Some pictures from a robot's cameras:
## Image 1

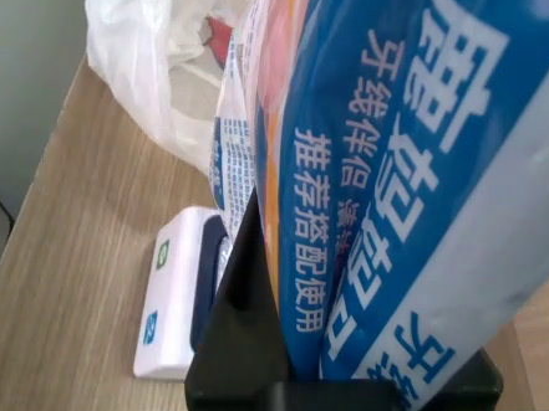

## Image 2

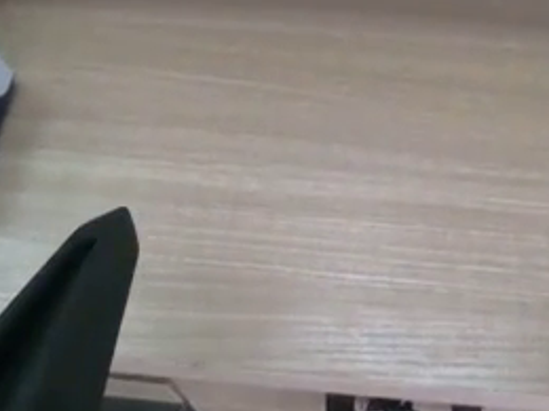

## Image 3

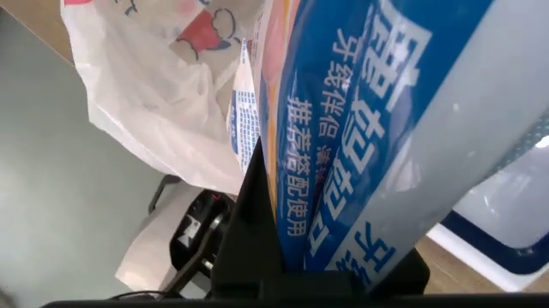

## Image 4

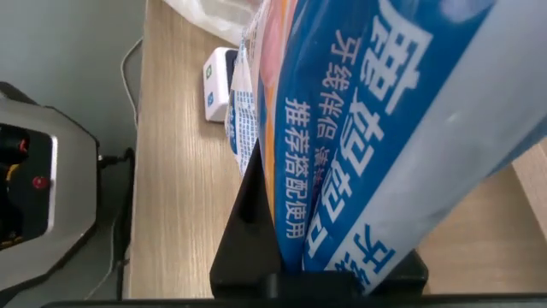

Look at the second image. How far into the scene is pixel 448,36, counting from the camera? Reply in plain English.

Pixel 448,36 sits about 50.8 cm away.

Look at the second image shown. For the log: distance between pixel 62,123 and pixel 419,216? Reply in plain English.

It comes to 25.0 cm.

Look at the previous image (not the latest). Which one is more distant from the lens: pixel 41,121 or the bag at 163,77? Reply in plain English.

Pixel 41,121 is the farther one.

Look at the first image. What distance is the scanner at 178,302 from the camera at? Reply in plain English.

Approximately 22.2 cm.

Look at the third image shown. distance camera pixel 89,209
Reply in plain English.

It's 120.7 cm away.

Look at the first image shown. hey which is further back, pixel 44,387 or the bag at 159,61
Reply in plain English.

The bag at 159,61, I'd say.

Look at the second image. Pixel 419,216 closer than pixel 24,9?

yes

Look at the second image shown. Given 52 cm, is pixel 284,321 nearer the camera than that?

yes

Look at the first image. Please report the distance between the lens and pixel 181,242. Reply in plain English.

Pixel 181,242 sits about 24.3 cm away.

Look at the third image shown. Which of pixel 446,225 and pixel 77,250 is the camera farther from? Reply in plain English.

Pixel 77,250 is further away.

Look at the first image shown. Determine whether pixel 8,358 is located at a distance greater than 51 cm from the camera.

no

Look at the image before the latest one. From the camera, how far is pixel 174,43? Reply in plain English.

About 23.2 cm.

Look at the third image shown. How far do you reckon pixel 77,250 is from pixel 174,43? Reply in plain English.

Looks like 136.4 cm.

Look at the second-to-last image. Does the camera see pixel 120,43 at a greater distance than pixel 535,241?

yes

